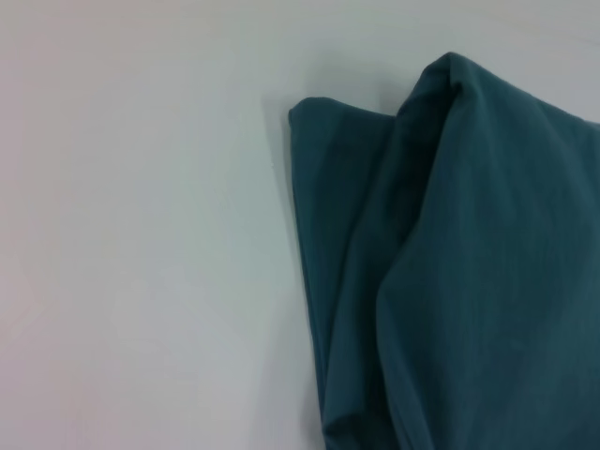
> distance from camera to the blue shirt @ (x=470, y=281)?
219 millimetres
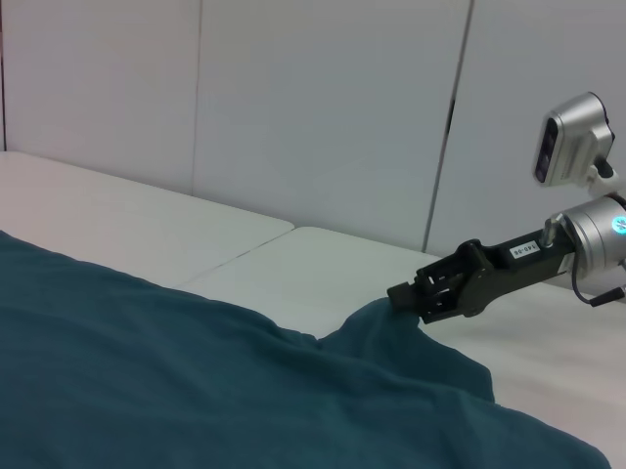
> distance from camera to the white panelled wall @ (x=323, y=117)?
816 millimetres
